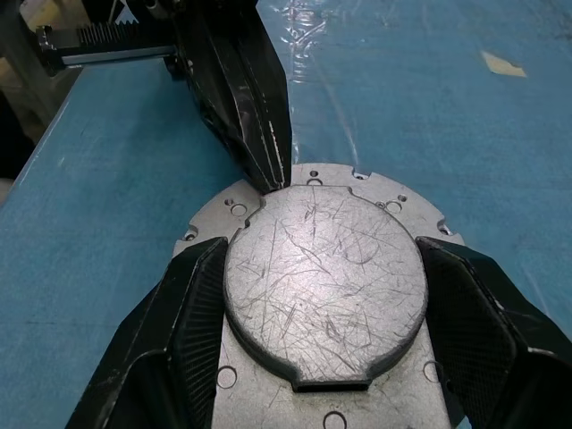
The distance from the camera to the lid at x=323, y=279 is 0.084 meters.
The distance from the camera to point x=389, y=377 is 0.074 meters.
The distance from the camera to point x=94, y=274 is 0.138 meters.
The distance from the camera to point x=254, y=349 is 0.075 meters.
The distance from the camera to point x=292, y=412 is 0.069 meters.
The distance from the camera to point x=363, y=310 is 0.079 meters.
